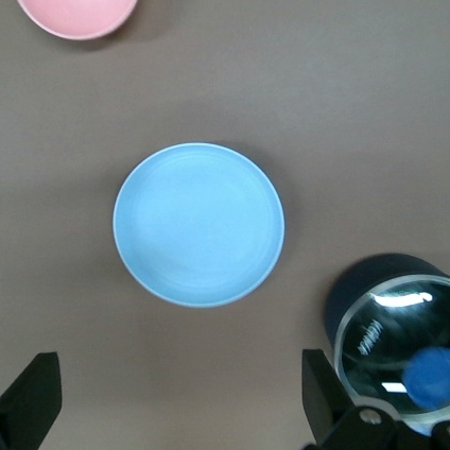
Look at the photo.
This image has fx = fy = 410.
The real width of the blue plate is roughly 19.8 centimetres.
